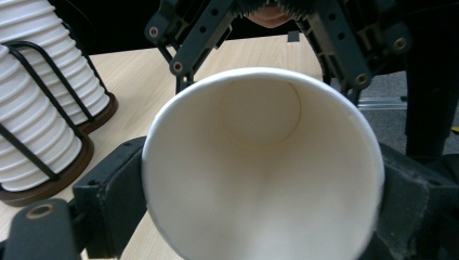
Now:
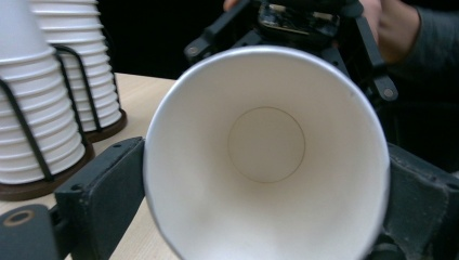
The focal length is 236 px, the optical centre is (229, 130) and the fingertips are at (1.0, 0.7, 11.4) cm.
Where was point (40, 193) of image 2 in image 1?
[50, 194]
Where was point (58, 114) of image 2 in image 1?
[40, 114]
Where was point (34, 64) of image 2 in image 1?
out of view
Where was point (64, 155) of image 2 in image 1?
[61, 152]
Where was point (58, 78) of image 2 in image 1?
[25, 78]
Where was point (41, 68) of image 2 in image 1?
[2, 72]
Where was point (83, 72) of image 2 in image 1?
[52, 64]
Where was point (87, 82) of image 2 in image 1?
[60, 74]
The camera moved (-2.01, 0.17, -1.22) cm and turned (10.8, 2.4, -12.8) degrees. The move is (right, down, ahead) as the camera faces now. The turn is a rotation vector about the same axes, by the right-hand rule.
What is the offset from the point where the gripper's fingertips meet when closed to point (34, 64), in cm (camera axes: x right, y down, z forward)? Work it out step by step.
In image 1: out of view, so can't triangulate
Estimated depth ≈ 20.8 cm
Right of the camera ≈ -17.4 cm
Down from the camera ≈ -5.9 cm
Offset = (right, down, depth) − fingertips = (-17.4, -5.9, 20.8) − (1.0, 0.7, 11.4) = (-18.4, -6.6, 9.4) cm
Would closing now pinch that exact spot? no
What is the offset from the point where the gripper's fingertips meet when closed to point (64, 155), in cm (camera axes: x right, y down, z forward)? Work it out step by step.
In image 1: (61, 152)
Lens distortion: small
Corrected for the turn = (61, 152) rotated by (-10.8, -2.4, 12.8) degrees = (36, 158)
Parallax in x = 36 − 64 = -28 px
Pixels from centre = 36 − 229 = -193 px
Depth = (focal length × move right − pixels from centre × move ahead) / parallax = (236 × (-2.01) − (-193) × (-1.22)) / (-28) = (-474.36 − 235.46) / (-28) = -709.82 / (-28) = 25.4 cm
Right of the camera ≈ -18.0 cm
Down from the camera ≈ 2.7 cm
Offset = (right, down, depth) − fingertips = (-18.0, 2.7, 25.4) − (1.0, 0.7, 11.4) = (-19.0, 2.0, 14.0) cm
Would closing now pinch that exact spot? no
